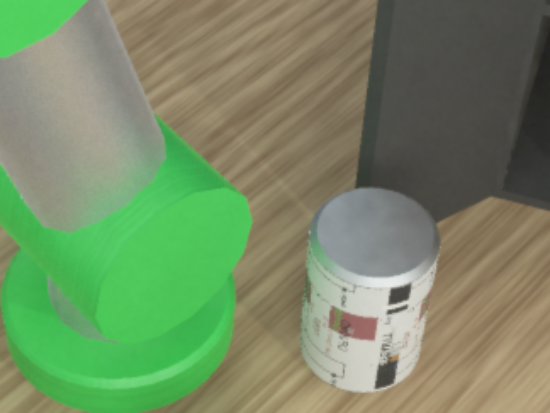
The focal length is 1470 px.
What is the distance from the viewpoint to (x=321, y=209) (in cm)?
84.0

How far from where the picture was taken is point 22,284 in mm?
890

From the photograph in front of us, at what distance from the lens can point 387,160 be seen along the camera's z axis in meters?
0.891

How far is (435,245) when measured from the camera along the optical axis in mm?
827

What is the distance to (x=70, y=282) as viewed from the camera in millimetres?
790

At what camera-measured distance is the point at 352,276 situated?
2.657ft

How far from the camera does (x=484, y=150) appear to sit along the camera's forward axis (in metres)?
0.949
